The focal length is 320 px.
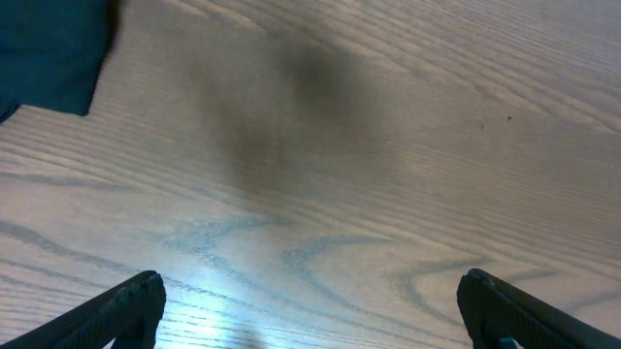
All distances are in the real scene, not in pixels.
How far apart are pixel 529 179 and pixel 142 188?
0.405 meters

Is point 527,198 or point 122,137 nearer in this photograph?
point 122,137

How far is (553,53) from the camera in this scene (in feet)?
1.263

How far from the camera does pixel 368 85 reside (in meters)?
0.334

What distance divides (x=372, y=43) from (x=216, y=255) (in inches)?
10.62

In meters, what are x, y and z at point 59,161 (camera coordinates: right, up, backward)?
(-0.220, 0.012, -0.271)

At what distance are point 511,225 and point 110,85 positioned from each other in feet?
1.413

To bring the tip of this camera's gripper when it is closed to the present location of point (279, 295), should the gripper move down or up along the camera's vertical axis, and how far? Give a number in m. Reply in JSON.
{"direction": "down", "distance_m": 0.077}

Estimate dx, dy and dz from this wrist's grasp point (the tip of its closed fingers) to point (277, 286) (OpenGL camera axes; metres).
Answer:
(-0.032, -0.069, -0.195)

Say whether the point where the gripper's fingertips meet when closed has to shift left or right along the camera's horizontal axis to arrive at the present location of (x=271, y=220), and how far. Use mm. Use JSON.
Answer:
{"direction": "left", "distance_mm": 39}

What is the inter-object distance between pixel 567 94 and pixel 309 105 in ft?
1.055

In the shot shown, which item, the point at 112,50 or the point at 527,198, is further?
the point at 527,198

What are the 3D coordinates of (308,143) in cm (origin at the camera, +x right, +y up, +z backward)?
(-0.5, 3.1, -31.4)

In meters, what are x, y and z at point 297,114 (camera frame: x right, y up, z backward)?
(-0.016, 0.060, -0.316)

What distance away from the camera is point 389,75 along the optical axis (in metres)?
0.340

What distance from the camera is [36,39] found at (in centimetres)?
25.3

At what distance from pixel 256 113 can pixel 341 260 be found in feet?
0.539

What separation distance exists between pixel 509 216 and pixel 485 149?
78mm

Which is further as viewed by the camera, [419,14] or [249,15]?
[419,14]

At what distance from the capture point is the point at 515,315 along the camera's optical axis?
0.233 feet

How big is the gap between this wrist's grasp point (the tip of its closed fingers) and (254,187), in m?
0.212

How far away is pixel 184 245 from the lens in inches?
11.04

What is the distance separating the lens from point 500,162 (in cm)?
35.1

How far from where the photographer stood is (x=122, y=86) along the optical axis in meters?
0.289

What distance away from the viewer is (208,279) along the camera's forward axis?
0.280m
